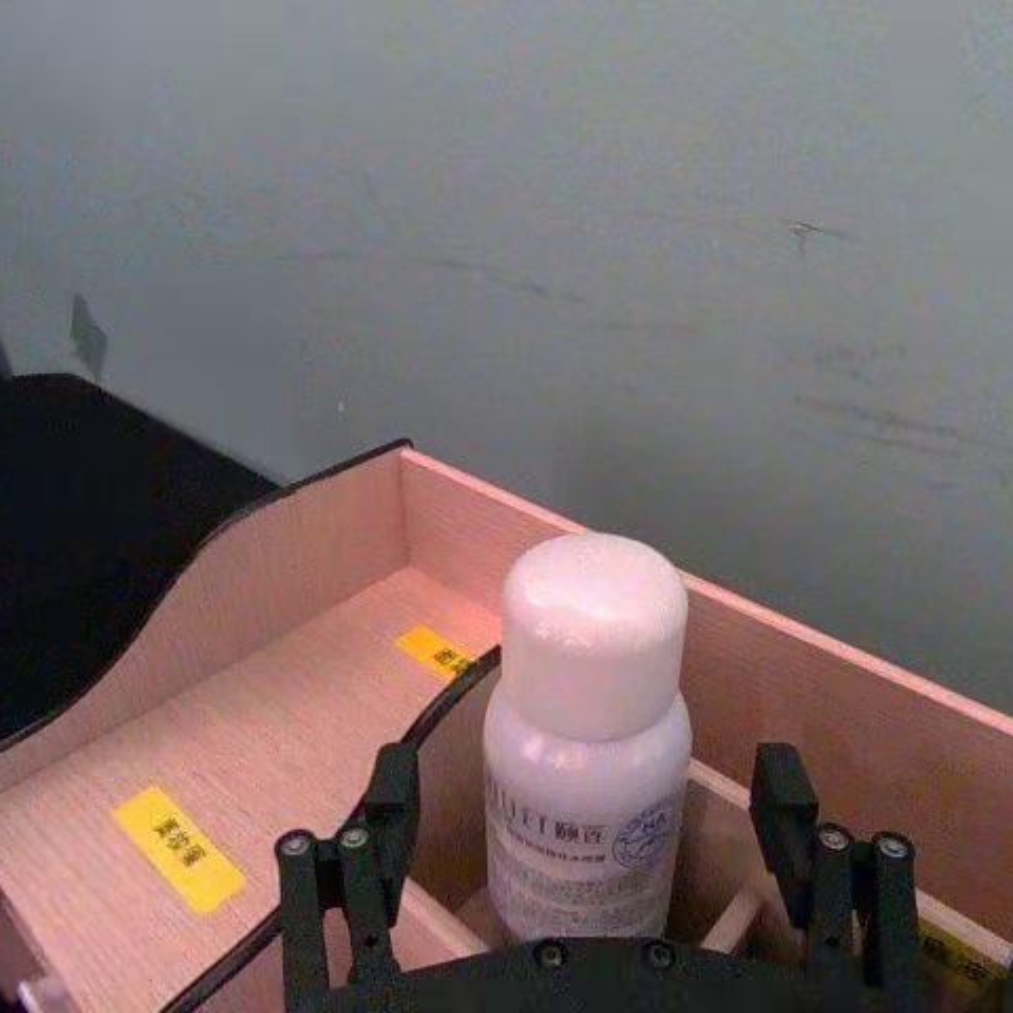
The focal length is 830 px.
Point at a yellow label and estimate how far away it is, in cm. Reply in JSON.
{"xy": [165, 834], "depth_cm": 23.2}
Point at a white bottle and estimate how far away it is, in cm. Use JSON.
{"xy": [587, 737], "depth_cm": 15.6}
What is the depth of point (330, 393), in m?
0.504
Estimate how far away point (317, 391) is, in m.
0.511
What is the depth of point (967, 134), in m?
0.238
